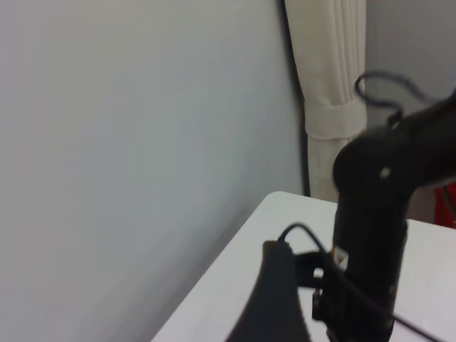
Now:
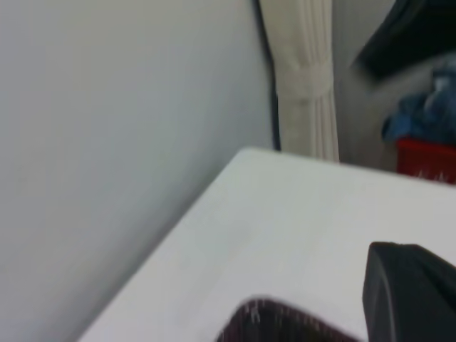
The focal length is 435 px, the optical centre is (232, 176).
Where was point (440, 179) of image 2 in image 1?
out of view
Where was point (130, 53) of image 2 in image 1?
[154, 94]
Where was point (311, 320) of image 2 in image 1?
out of view
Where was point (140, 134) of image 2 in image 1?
[163, 177]
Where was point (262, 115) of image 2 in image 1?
[291, 154]
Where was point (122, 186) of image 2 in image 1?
[143, 233]
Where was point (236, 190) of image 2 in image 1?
[265, 237]
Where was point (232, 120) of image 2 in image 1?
[259, 159]
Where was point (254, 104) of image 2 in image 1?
[282, 142]
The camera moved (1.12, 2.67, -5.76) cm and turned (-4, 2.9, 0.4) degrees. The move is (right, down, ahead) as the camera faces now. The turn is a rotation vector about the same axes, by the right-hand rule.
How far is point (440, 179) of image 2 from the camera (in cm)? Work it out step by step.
In image 1: out of view, so can't triangulate
Depth ~ 125.7 cm
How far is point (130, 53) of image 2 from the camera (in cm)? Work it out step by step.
In image 1: (154, 94)
Lens distortion: small
With the camera's turn undone = (154, 94) rotated by (4, -2.9, -0.4) degrees = (129, 62)
Disparity in y = 62 - 53 = 9 px, too small to triangulate
Depth ~ 70.6 cm
